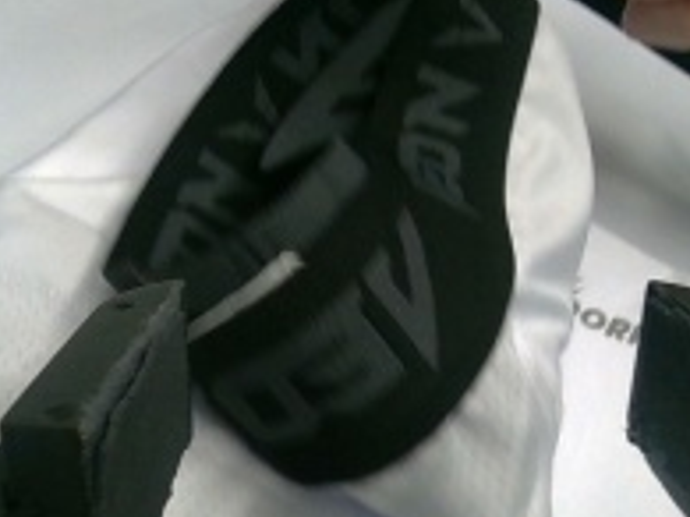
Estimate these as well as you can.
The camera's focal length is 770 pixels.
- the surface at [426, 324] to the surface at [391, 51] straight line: 2.6 inches
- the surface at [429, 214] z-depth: 5.4 inches
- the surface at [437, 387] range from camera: 4.9 inches
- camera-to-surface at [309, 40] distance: 6.8 inches
